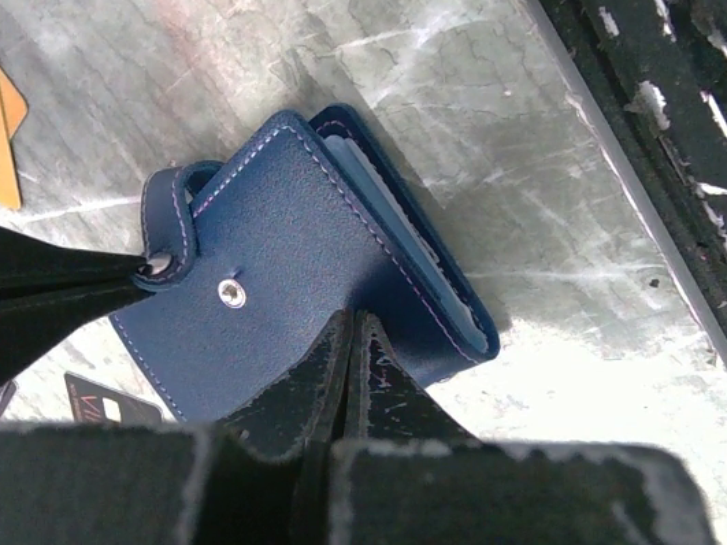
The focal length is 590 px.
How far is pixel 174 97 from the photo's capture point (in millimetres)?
166

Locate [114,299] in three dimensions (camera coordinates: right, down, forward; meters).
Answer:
(-0.063, 0.007, 0.152)

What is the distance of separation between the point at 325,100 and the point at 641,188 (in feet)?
0.250

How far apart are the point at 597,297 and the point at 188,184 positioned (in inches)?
4.20

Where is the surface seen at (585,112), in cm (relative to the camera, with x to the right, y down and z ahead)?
(4.6, -3.3, 12.0)

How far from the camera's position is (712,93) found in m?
0.107

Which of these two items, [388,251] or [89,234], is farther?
[89,234]

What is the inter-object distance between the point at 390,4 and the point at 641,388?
106 millimetres

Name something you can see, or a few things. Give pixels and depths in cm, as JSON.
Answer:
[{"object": "card holder", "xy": [285, 240], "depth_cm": 14.3}]

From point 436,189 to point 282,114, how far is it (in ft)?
0.131

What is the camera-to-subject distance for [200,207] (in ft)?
0.495

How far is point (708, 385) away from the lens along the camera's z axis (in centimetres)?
13.2

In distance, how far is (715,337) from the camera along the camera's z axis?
0.127m

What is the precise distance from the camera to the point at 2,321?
0.124 metres

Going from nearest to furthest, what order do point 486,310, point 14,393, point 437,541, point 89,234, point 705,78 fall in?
1. point 437,541
2. point 705,78
3. point 486,310
4. point 89,234
5. point 14,393

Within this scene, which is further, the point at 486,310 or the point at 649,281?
the point at 486,310

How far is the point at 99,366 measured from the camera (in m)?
0.239

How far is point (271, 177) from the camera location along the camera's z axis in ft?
0.453
